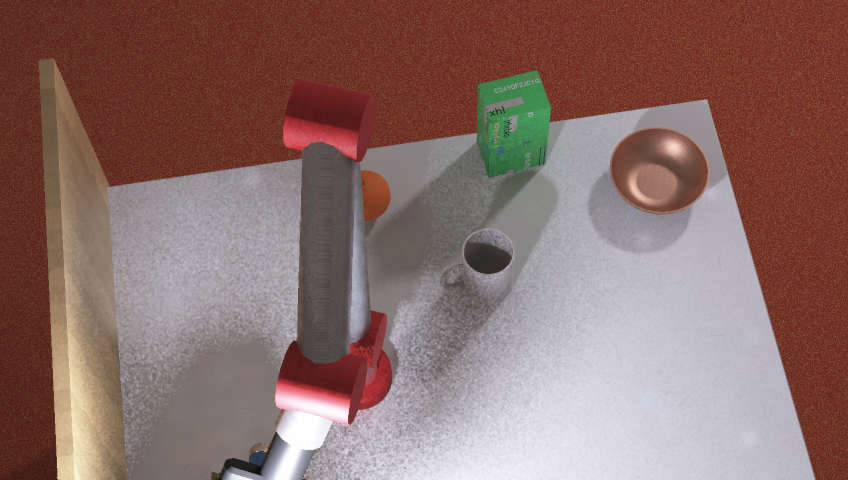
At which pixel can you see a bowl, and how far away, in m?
(659, 170), 2.307 m

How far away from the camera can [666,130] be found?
229.7 cm

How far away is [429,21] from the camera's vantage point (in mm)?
3405

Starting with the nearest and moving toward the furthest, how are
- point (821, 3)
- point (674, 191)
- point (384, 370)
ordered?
point (384, 370) < point (674, 191) < point (821, 3)

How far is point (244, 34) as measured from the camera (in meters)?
3.401

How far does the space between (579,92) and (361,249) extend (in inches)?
63.10

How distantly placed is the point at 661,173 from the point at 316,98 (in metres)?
0.880

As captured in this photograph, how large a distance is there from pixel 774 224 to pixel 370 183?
4.037ft

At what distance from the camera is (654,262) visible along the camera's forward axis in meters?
2.241

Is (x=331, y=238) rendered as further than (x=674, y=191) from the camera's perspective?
No

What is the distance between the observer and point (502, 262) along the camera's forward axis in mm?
2236

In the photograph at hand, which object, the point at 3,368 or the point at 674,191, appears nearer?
the point at 674,191

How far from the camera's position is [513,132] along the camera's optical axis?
2209mm

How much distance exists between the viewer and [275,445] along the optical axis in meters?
1.631

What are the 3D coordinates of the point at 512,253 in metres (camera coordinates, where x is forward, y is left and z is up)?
(2.155, -0.128, -0.020)

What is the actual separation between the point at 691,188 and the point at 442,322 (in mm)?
438

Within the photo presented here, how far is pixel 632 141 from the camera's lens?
2301 mm

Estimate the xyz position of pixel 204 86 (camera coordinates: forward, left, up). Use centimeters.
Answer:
(334.0, 49.2, 34.4)
